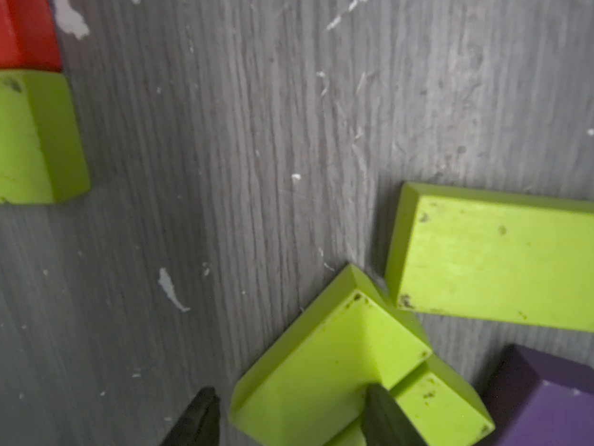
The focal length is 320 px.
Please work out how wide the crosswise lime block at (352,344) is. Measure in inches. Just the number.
1.2
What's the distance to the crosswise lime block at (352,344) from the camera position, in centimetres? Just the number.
8.9
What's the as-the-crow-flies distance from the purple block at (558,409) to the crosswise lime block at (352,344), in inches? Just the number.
2.5
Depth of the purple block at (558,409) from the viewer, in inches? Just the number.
3.6
